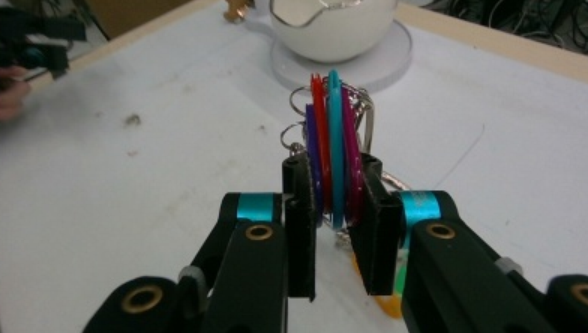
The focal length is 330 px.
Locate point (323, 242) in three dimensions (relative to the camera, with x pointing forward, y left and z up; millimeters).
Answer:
(244, -22, -57)

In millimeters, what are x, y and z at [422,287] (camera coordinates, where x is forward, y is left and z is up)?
(68, -27, -25)

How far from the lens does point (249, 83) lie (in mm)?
383

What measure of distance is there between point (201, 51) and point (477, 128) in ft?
1.152

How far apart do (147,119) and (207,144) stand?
0.307 feet

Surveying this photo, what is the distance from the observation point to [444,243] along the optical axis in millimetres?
64

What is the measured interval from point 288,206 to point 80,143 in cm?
36.5

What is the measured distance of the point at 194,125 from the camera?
349 mm

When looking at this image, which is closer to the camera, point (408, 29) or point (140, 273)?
point (140, 273)

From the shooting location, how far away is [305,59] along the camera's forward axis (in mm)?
375

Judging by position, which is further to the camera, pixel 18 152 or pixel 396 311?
pixel 18 152

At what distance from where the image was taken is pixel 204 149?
0.324 meters

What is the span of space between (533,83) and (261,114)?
10.76 inches

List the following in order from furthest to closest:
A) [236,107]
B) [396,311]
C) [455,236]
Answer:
[236,107] > [396,311] > [455,236]

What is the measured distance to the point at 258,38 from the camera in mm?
447

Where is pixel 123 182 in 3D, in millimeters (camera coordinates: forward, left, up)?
(311, 162, -15)

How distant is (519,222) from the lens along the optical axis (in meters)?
0.232

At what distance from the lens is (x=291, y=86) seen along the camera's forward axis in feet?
1.187

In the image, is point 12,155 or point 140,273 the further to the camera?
point 12,155

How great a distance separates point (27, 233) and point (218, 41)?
12.47 inches

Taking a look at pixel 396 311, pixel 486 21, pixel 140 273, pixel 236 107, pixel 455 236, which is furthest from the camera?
pixel 486 21

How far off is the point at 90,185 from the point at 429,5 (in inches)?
60.85

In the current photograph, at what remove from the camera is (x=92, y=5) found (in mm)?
1560
